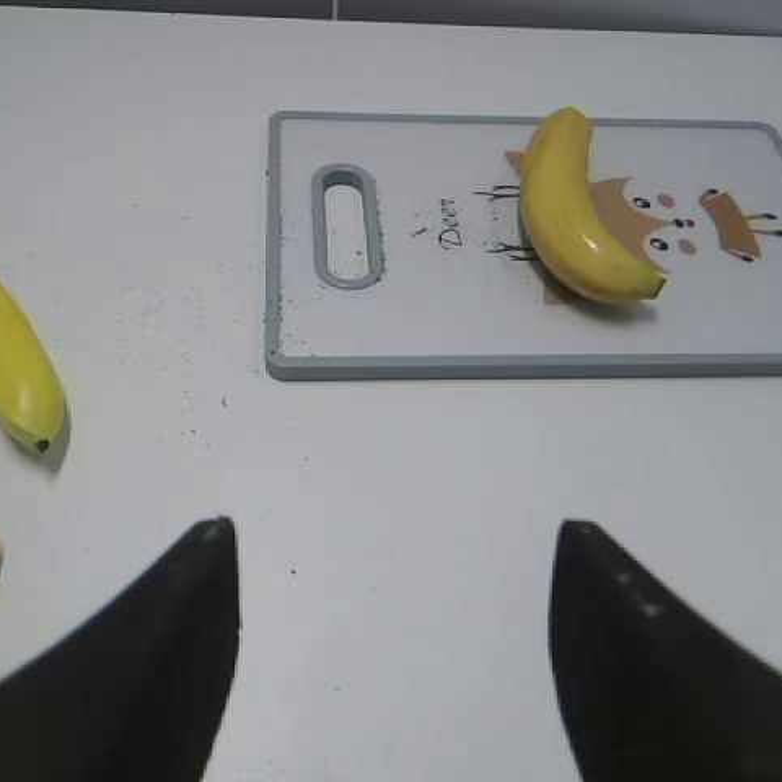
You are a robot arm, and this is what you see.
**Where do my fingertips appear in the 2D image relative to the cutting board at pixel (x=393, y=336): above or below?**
The fingertips appear below the cutting board at pixel (x=393, y=336) in the 2D image.

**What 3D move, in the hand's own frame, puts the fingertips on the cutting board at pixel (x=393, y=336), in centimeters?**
Move the gripper 0.3 centimeters to the right, 6.2 centimeters down and 30.6 centimeters forward.

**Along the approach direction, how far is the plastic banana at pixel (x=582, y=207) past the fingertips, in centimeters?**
That'd be 34.5 centimeters.

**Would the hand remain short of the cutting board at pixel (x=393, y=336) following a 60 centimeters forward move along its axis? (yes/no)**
no

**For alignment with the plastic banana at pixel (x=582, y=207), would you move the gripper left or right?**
Right.

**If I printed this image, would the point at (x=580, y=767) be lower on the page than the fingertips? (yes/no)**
Yes.

